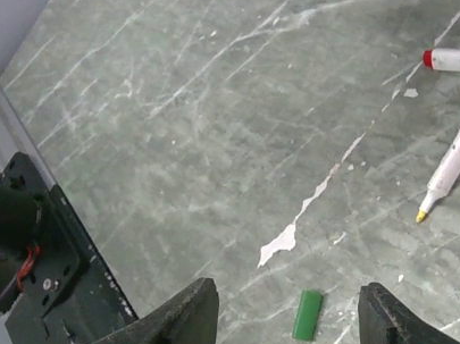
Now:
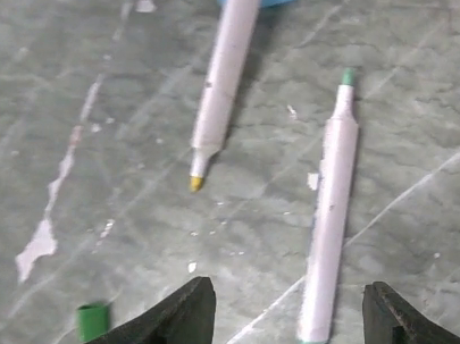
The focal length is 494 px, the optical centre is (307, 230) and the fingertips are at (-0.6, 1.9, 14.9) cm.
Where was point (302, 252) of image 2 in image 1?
out of view
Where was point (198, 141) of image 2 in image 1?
[434, 184]
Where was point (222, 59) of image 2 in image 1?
out of view
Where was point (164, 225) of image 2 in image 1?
[386, 243]
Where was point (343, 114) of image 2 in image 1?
out of view
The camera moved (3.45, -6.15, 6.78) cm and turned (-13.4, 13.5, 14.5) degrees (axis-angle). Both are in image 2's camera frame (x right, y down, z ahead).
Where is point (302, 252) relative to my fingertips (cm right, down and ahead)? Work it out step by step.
Same point in image 1: out of view, so can't triangulate
Depth ≈ 20.3 cm
Right of the camera = (x − centre x) × depth / focal length = (302 − 307) × 20.3 / 494 = -0.2 cm
Down from the camera = (y − centre y) × depth / focal length = (252 − 230) × 20.3 / 494 = 0.9 cm
Offset = (right, down, depth) − fingertips = (-0.2, 0.9, 20.3) − (-0.6, 1.9, 14.9) = (0.4, -1.0, 5.4) cm
If I closed now, would that point be between the fingertips? no
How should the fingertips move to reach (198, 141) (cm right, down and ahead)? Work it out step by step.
Same point in image 1: (434, 184)
Lens distortion: small
With the camera's turn undone = (434, 184) rotated by (13.4, -13.5, -14.5) degrees = (289, 49)
Parallax in y = 49 − 141 = -92 px
Pixels from centre = 49 − 230 = -181 px
Depth = (focal length × move down − pixels from centre × move ahead) / parallax = (494 × (-6.15) − (-181) × 6.78) / (-92) = (-3038.1 − (-1227.18)) / (-92) = -1810.92 / (-92) = 19.7 cm
Right of the camera = (x − centre x) × depth / focal length = (198 − 307) × 19.7 / 494 = -4.3 cm
Down from the camera = (y − centre y) × depth / focal length = (141 − 230) × 19.7 / 494 = -3.5 cm
Offset = (right, down, depth) − fingertips = (-4.3, -3.5, 19.7) − (-0.6, 1.9, 14.9) = (-3.7, -5.4, 4.8) cm
If I closed now, would that point be between the fingertips? no
